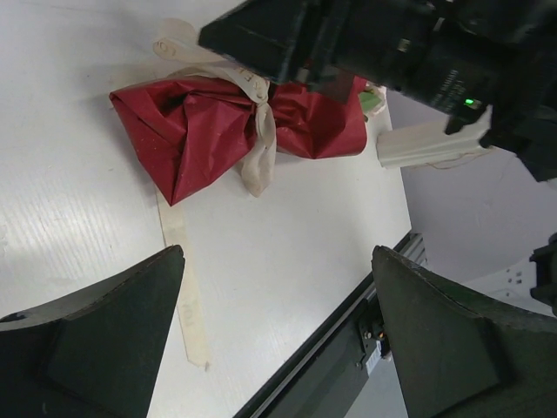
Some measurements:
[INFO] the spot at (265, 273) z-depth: 45 cm
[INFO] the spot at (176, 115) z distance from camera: 28 cm
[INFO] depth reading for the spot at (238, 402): 41 cm
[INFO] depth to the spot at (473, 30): 18 cm
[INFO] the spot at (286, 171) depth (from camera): 50 cm
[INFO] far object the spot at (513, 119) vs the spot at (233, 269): the spot at (233, 269)
